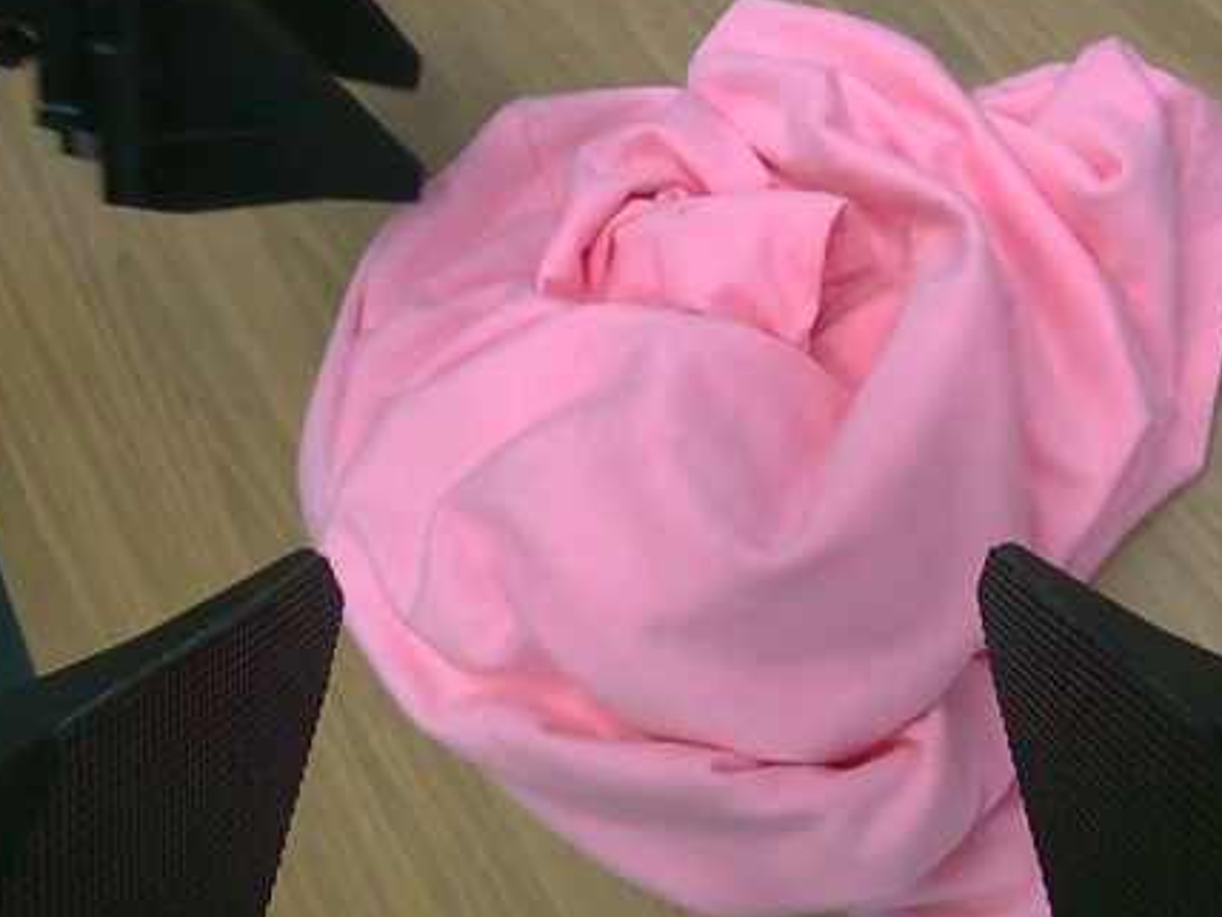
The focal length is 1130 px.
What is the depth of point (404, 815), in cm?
35.1
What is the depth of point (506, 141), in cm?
37.3
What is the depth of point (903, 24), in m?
0.35
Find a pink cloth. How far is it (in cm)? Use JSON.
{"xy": [698, 392], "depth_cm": 27.0}
